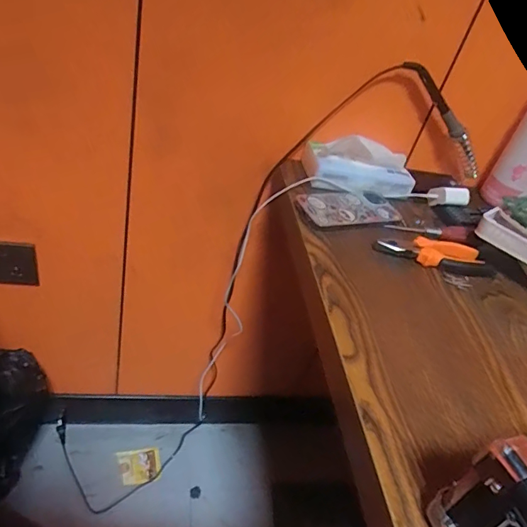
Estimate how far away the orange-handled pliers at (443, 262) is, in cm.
56.9
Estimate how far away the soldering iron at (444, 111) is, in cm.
66.1
